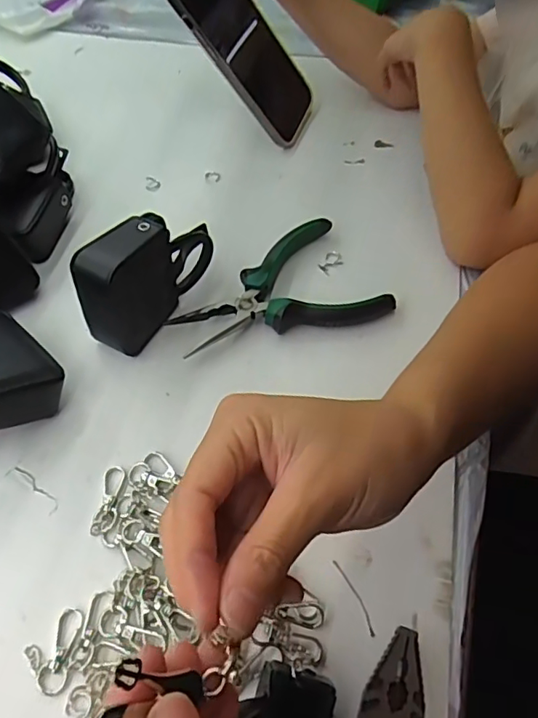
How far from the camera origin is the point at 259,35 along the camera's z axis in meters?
0.500

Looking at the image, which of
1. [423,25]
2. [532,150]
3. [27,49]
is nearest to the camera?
[423,25]

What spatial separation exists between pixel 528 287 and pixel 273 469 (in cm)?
20.6

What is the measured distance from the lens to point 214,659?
168mm

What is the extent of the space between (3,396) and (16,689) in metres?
0.152

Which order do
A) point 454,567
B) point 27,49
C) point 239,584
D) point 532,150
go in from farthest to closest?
point 27,49
point 532,150
point 454,567
point 239,584

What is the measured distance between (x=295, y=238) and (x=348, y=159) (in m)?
0.124

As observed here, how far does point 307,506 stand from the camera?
0.634 ft

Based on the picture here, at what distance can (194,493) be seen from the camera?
0.627 feet

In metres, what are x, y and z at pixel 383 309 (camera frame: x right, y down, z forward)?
(0.082, -0.036, 0.397)

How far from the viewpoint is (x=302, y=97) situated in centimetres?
53.8

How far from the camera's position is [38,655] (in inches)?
10.97

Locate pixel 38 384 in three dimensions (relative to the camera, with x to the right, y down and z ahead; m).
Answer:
(-0.137, 0.015, 0.323)

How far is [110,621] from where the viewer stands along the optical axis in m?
0.284

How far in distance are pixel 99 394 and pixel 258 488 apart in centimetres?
18.1

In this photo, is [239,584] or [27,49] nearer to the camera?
[239,584]

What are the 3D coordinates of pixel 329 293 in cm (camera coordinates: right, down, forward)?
(4.5, -4.9, 41.5)

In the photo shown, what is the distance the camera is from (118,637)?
0.920ft

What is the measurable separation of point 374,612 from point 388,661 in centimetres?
2.8

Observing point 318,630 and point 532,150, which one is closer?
point 318,630

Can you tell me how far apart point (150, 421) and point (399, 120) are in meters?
0.383

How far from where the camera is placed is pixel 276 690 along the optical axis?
217 mm

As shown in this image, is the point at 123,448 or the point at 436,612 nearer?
the point at 436,612
